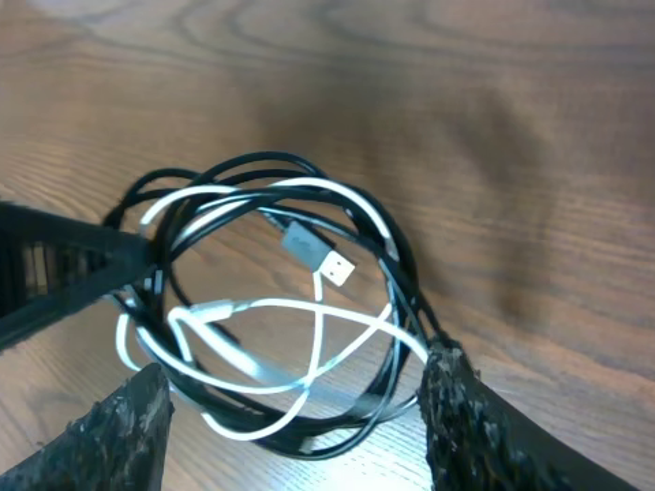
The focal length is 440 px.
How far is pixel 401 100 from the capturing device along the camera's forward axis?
34.7 centimetres

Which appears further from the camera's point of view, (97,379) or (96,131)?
(96,131)

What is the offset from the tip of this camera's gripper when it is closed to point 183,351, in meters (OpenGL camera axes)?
(-0.054, -0.013, -0.097)

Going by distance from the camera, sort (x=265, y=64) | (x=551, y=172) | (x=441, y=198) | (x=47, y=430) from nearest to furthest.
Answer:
(x=551, y=172) → (x=441, y=198) → (x=265, y=64) → (x=47, y=430)

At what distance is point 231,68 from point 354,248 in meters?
0.24

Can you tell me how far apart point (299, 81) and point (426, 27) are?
0.371 ft

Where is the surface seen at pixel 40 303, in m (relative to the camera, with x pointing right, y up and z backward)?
(-0.108, -0.022, -0.156)

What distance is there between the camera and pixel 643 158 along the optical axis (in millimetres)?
272

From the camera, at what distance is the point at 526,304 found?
282 millimetres

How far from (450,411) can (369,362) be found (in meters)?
0.24

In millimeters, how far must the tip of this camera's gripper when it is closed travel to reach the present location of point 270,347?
266

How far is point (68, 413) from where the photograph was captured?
0.44 metres

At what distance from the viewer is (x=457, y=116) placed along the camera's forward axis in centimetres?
32.5

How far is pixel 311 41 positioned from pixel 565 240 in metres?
0.27

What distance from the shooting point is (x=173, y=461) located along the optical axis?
0.37m

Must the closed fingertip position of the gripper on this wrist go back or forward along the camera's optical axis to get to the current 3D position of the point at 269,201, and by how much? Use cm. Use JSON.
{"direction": "forward", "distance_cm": 9.5}

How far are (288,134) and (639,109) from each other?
24.5 centimetres

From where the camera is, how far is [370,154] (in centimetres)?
34.9

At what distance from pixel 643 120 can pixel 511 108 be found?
0.07m

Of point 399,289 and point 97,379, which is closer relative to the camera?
point 399,289

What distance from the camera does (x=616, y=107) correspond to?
0.931ft

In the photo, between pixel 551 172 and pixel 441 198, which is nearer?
pixel 551 172

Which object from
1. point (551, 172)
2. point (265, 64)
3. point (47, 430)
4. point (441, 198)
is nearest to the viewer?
point (551, 172)

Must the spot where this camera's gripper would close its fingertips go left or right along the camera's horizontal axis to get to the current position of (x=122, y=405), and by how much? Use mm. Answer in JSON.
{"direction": "left", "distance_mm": 24}

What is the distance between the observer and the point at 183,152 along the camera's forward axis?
443mm

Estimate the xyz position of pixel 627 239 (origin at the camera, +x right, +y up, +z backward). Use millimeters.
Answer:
(169, 4, -268)

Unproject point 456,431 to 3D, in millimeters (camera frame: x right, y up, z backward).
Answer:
(22, -32, -79)
